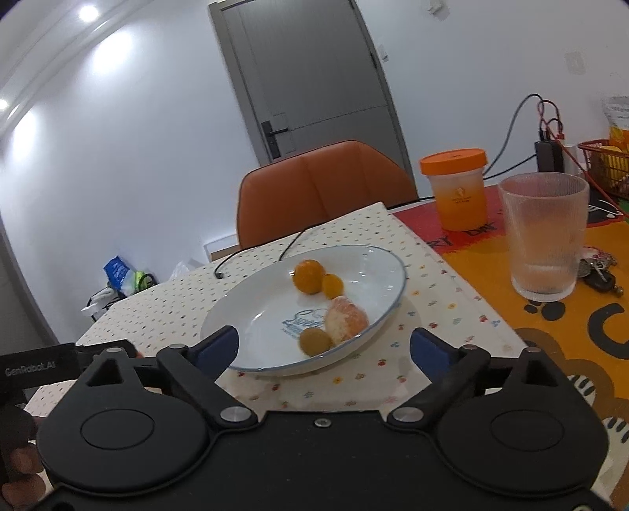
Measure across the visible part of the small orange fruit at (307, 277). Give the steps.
Actual span ≈ 3.9 cm
Edges: (304, 292), (312, 259)
Apparent span = sqrt((312 - 304)^2 + (292 - 259)^2) = 34 px
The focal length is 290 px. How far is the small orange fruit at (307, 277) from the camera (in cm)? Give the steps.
Distance from the camera = focal length * actual span / apparent span = 290 * 3.9 / 34 = 33.3 cm
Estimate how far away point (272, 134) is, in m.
1.609
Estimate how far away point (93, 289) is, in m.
1.853
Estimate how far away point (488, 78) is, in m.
0.693
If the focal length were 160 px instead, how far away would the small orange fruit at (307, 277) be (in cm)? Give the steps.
Distance from the camera = focal length * actual span / apparent span = 160 * 3.9 / 34 = 18.4 cm
